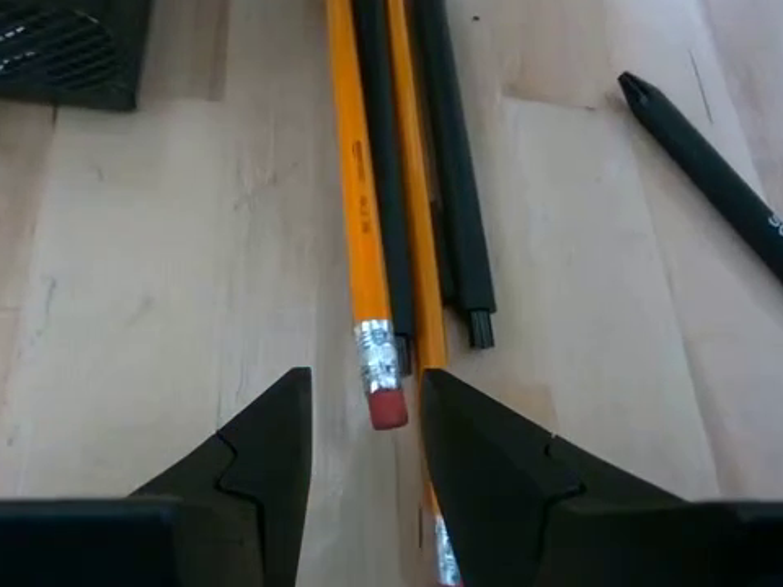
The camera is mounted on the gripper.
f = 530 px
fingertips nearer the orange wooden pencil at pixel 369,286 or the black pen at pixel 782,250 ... orange wooden pencil
